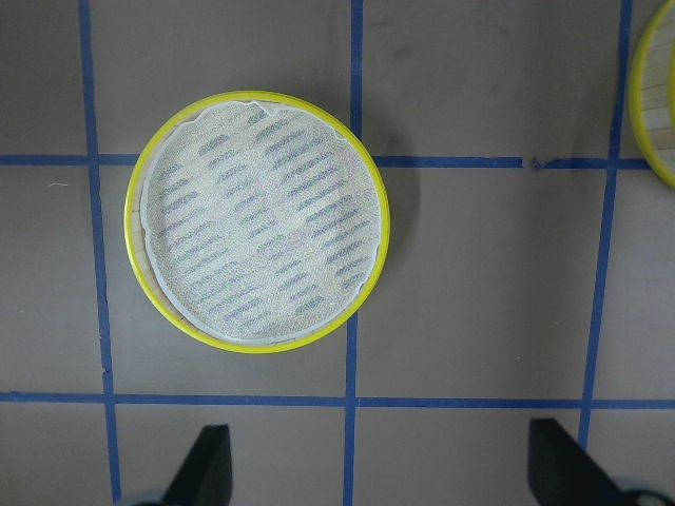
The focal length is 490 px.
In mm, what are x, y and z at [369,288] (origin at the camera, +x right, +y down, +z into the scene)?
(22, 32, 410)

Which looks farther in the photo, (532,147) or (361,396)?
(361,396)

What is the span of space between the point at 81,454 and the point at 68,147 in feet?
1.04

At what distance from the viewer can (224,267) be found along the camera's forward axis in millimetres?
441

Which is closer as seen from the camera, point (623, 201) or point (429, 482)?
point (623, 201)

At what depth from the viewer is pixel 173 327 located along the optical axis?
481mm

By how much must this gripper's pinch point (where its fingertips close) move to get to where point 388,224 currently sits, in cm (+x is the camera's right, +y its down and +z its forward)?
(2.6, -8.1, 24.1)

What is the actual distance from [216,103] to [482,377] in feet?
1.18

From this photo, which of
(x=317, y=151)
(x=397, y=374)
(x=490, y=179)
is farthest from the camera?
(x=397, y=374)

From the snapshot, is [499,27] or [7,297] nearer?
[499,27]

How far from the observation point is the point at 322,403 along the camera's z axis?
494mm

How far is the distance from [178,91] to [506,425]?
0.46m

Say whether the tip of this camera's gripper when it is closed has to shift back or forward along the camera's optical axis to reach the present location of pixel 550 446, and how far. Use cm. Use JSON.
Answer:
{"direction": "back", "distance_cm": 3.1}

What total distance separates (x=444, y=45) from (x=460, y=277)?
21.4cm

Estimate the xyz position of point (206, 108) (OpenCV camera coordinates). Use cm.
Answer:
(-11.1, -11.5, 39.4)

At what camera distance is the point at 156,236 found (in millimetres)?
430

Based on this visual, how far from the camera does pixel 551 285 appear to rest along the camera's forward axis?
0.47 meters

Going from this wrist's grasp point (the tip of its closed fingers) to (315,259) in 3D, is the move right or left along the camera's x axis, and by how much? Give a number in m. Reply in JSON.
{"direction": "left", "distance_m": 0.036}

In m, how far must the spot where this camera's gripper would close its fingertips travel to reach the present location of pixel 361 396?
0.34

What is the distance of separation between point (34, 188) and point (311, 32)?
0.979 feet

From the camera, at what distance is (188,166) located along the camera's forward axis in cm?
42.5

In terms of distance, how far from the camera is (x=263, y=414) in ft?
1.63

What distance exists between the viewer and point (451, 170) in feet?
1.49

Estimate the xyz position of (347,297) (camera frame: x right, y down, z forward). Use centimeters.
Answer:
(0.3, 4.3, 44.0)

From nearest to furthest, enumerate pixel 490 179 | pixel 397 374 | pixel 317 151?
pixel 317 151
pixel 490 179
pixel 397 374

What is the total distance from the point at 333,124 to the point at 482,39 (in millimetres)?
166

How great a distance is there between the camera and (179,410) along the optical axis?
0.50 metres
